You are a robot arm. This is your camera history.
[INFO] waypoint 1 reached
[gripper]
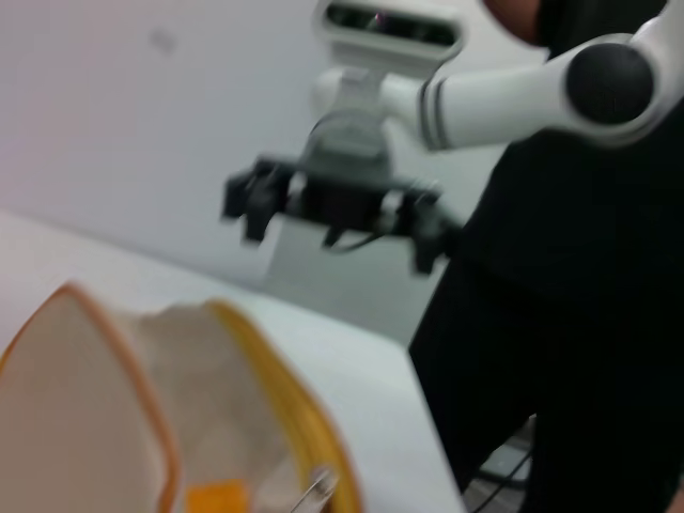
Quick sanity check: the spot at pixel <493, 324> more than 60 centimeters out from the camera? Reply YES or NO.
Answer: YES
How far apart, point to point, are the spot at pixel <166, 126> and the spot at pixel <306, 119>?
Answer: About 16.5 centimeters
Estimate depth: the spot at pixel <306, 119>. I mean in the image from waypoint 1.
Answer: About 78.3 centimeters
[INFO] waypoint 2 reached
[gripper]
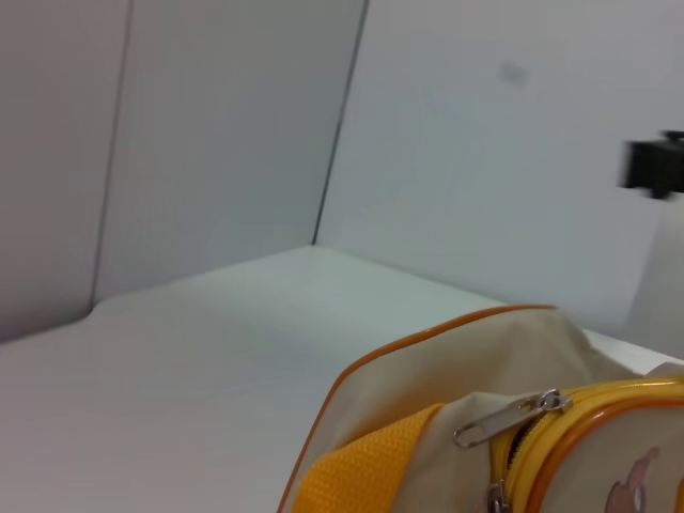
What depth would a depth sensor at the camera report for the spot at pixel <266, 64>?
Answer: About 64.2 centimeters
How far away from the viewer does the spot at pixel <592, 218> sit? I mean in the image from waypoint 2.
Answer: About 73.5 centimeters
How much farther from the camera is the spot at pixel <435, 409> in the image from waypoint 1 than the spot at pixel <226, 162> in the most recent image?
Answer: 20.9 centimeters
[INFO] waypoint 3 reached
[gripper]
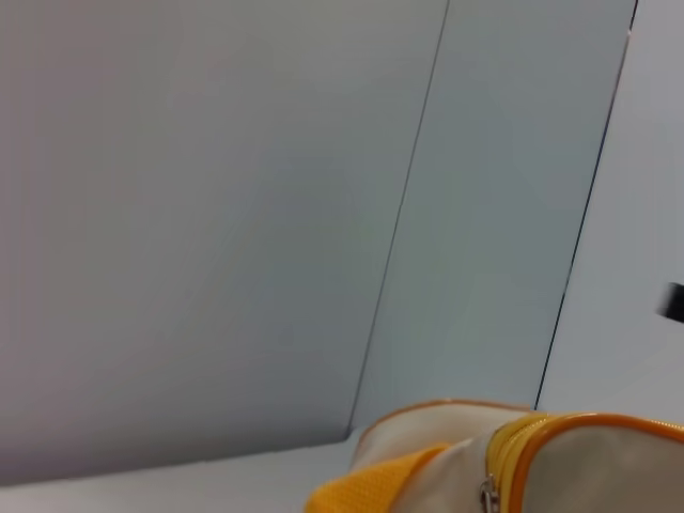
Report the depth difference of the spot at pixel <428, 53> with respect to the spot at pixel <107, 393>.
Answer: About 15.5 centimeters
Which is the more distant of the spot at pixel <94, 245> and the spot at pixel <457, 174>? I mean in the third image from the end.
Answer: The spot at pixel <457, 174>
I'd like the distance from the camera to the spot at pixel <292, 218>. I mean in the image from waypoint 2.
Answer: About 79.0 centimeters
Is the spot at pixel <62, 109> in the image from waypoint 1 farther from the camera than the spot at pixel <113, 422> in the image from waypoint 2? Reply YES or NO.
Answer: YES
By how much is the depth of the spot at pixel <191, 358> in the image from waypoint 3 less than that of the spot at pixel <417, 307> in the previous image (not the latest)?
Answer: 20.5 centimeters
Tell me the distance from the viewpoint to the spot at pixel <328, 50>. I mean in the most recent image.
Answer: About 51.6 centimeters
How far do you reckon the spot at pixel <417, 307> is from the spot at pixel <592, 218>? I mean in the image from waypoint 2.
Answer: About 22.8 centimeters
